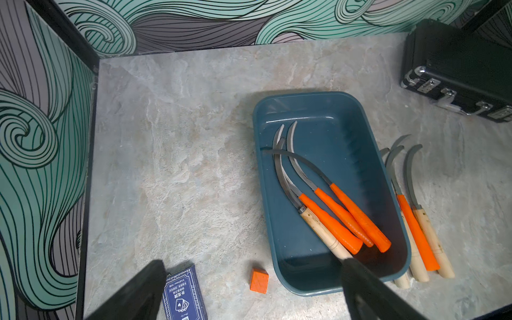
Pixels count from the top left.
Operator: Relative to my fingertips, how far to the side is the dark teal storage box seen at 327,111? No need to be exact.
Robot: right: 18 centimeters
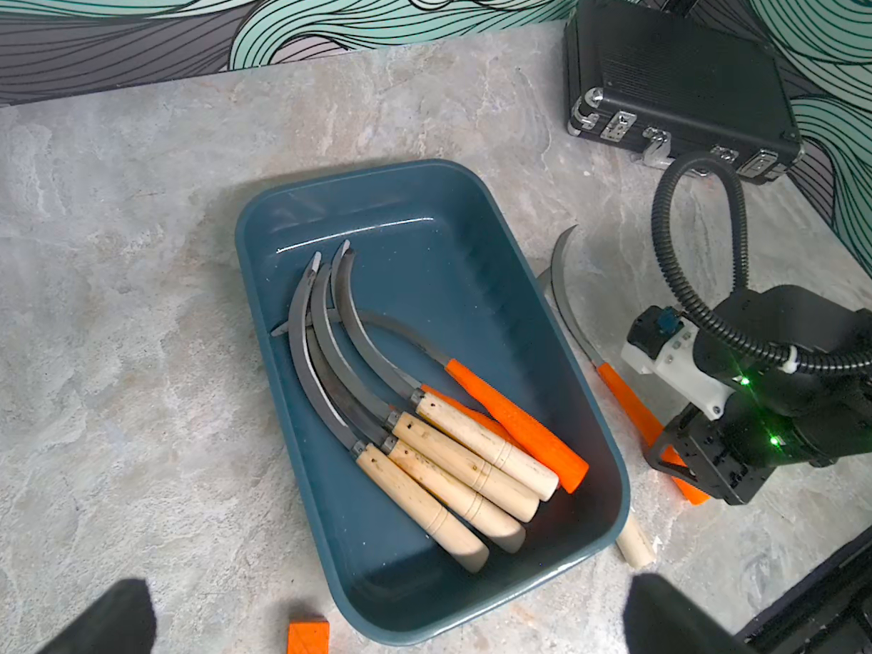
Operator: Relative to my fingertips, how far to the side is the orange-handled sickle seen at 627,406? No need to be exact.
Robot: right: 23 centimeters
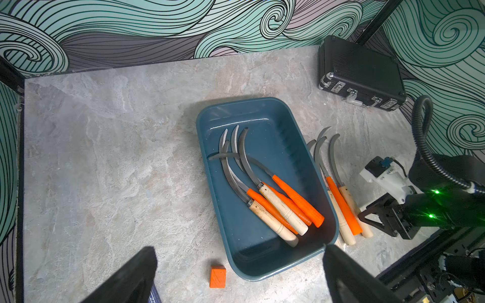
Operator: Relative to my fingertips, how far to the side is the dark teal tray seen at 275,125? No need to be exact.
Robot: right: 10 centimeters
